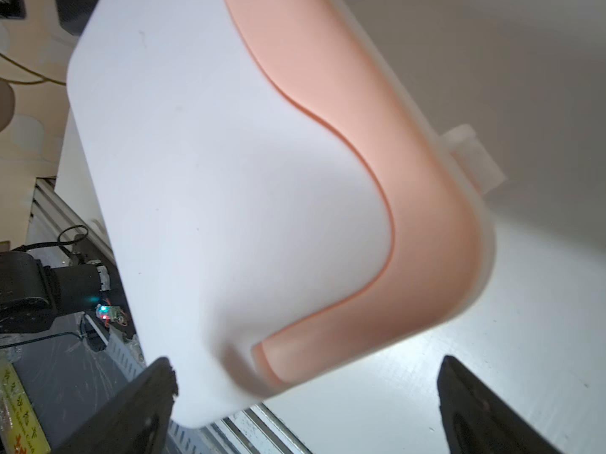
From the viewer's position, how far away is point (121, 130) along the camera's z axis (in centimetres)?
14.1

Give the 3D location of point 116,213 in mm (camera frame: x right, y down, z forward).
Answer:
(-100, -7, 150)

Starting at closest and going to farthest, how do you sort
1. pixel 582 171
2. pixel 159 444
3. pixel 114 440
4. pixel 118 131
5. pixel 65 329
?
1. pixel 114 440
2. pixel 159 444
3. pixel 118 131
4. pixel 582 171
5. pixel 65 329

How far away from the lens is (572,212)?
0.578ft

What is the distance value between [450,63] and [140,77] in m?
0.203

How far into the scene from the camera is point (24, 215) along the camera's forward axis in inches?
23.14

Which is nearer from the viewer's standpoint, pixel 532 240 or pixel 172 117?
pixel 172 117

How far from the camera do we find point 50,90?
53.1 centimetres

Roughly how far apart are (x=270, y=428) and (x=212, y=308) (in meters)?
0.235

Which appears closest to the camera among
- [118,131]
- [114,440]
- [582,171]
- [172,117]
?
[114,440]

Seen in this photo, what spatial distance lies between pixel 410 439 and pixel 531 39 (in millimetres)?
279

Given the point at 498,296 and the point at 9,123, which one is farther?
the point at 9,123

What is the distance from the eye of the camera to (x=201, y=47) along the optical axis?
0.104 m

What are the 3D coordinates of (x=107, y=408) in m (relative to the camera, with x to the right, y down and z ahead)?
(-0.049, 0.043, 0.073)

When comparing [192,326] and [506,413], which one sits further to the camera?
[192,326]

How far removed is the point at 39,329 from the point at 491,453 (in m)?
0.479

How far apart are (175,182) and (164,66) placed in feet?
0.151

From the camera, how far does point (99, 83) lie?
0.151 metres

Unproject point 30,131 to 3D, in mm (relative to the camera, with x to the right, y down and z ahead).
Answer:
(-529, -174, 536)

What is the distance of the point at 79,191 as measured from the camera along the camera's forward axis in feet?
1.569

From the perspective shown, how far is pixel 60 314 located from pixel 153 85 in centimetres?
40.6

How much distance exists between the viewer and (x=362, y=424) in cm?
24.6

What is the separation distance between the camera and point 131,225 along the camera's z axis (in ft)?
0.468
